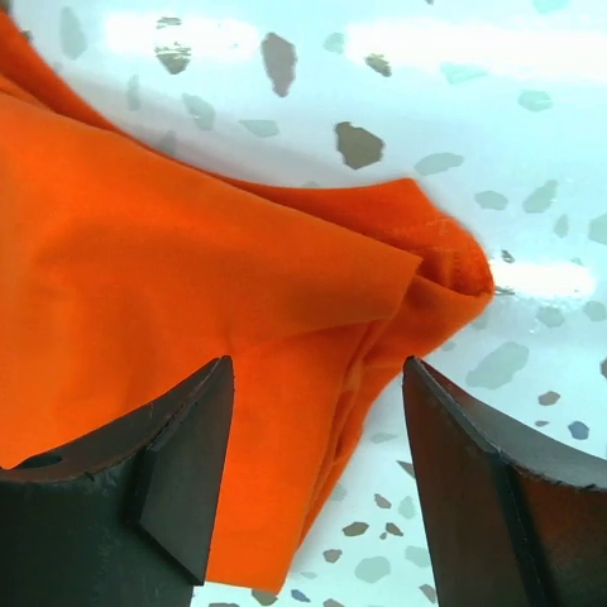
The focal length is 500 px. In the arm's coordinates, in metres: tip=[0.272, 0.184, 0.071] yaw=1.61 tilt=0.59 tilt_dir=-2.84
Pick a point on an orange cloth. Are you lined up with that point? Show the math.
Orange cloth: pixel (85, 266)
Going straight down, the gripper lands at: (334, 329)
Error right in the image ~ -0.083 m
Error up in the image ~ 0.026 m
Image right, in the arm's axes = (cos(yaw), sin(yaw)) = (cos(1.61), sin(1.61)) = (-0.039, 0.999)
Image up, in the arm's axes = (-sin(yaw), cos(yaw)) = (-0.999, -0.039)
Move = error right * image right + error up * image up = -0.083 * (-0.039, 0.999) + 0.026 * (-0.999, -0.039) = (-0.023, -0.084) m
New position = tip + move = (0.272, 0.184) + (-0.023, -0.084) = (0.249, 0.100) m
Distance to move = sqrt((-0.023)**2 + (-0.084)**2) = 0.087 m
Lined up (within 0.02 m)? 0.087 >= 0.02, so no
